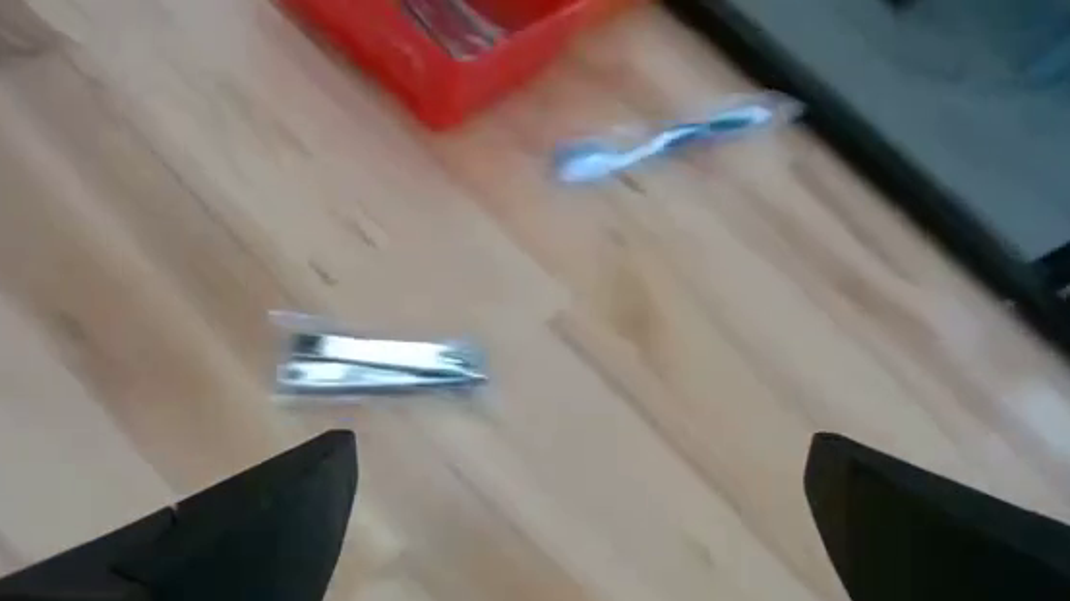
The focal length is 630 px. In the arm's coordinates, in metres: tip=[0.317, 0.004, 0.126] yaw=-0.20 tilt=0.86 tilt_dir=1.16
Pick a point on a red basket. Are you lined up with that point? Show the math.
Red basket: at (444, 85)
Going straight down, the gripper lands at: (461, 570)
Error right in the image ≈ -0.026 m
Error up in the image ≈ 0.204 m
Image right, in the arm's axes = (cos(yaw), sin(yaw)) = (cos(-0.20), sin(-0.20)) = (0.980, -0.199)
Image up, in the arm's axes = (-sin(yaw), cos(yaw)) = (0.199, 0.980)
Move = error right × image right + error up × image up = -0.026 × (0.980, -0.199) + 0.204 × (0.199, 0.980) = (0.015, 0.205) m
New position = tip + move = (0.317, 0.004) + (0.015, 0.205) = (0.332, 0.209) m
Distance to move = √(0.015² + 0.205²) = 0.206 m
Lined up (within 0.02 m)? 0.206 ≥ 0.02, so no
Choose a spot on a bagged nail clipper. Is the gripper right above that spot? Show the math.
Bagged nail clipper: at (591, 157)
Going straight down, the gripper lands at: (461, 570)
Error right in the image ≈ 0.057 m
Error up in the image ≈ 0.213 m
Image right, in the arm's axes = (cos(yaw), sin(yaw)) = (cos(-0.20), sin(-0.20)) = (0.980, -0.199)
Image up, in the arm's axes = (-sin(yaw), cos(yaw)) = (0.199, 0.980)
Move = error right × image right + error up × image up = 0.057 × (0.980, -0.199) + 0.213 × (0.199, 0.980) = (0.098, 0.197) m
New position = tip + move = (0.317, 0.004) + (0.098, 0.197) = (0.415, 0.201) m
Distance to move = √(0.098² + 0.197²) = 0.220 m
Lined up (within 0.02 m)? 0.220 ≥ 0.02, so no
